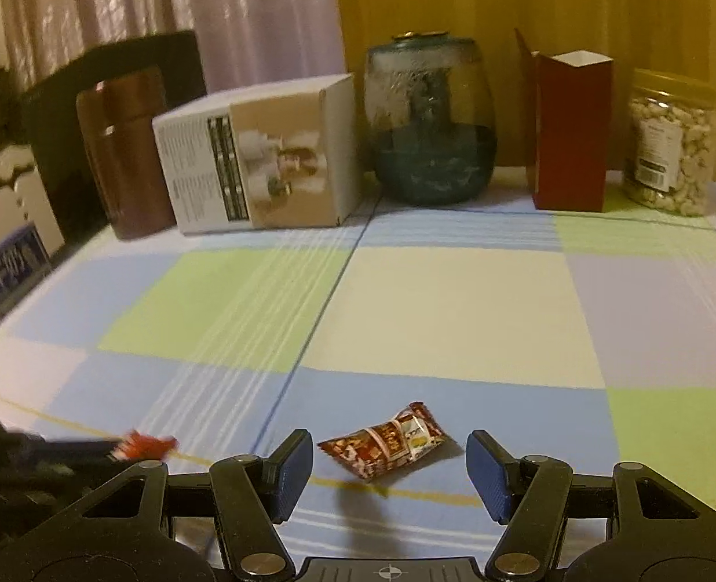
**Question:** Estimate the distance between the camera and the brown-and-white snack packet at column 384, row 446. In cm, please.
**Answer:** 17.2 centimetres.

**Question:** depth of the spot at pixel column 672, row 331
In cm, please.
**Answer:** 21.2 centimetres.

**Question:** For this image, determine the depth of the spot at pixel column 509, row 249. In cm, please.
**Answer:** 32.0 centimetres.

**Question:** How far off is the spot at pixel column 33, row 173 from whoever took this picture in cm?
**Answer:** 109.8 centimetres.

**Question:** How much deeper does the spot at pixel column 493, row 124 sit in the image than the spot at pixel column 711, row 331 in cm?
**Answer:** 17.4 centimetres.

**Question:** What's the distance to the spot at pixel column 562, row 449 from the camera position in cm?
**Answer:** 16.6 centimetres.

**Question:** Camera-to-spot at pixel column 664, row 463 range in cm?
**Answer:** 14.4 centimetres.

**Question:** Measure the spot at pixel column 493, row 124 to the brown-and-white snack packet at column 384, row 446, straight line. In cm, please.
**Answer:** 32.6 centimetres.

